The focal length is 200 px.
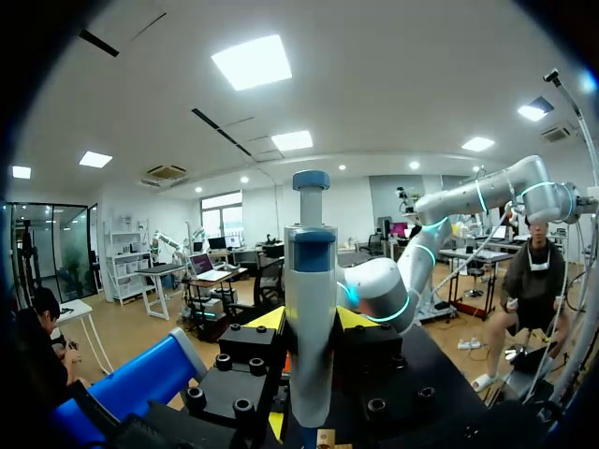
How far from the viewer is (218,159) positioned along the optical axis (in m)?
3.265

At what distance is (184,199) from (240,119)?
435.5 centimetres

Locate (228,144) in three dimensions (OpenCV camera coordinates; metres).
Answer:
(-1.279, -1.430, 2.763)

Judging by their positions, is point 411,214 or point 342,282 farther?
point 411,214

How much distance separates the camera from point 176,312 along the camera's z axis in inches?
98.98

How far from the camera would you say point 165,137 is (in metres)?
1.988

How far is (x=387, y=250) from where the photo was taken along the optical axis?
4811mm

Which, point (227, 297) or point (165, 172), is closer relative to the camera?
point (227, 297)

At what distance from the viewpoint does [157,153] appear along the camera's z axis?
2.336 meters

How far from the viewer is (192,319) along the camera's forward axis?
2263 millimetres

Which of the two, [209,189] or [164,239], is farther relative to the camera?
[209,189]

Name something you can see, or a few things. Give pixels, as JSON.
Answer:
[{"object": "white-and-blue pipette", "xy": [311, 299]}]

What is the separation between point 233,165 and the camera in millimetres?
3732

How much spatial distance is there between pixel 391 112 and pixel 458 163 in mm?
3123

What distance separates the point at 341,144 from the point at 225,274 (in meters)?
2.875

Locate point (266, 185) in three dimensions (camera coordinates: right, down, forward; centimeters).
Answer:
(-119.5, -135.3, 537.6)

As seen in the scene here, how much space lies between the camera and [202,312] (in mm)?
1838

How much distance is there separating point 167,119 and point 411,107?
306.6 centimetres
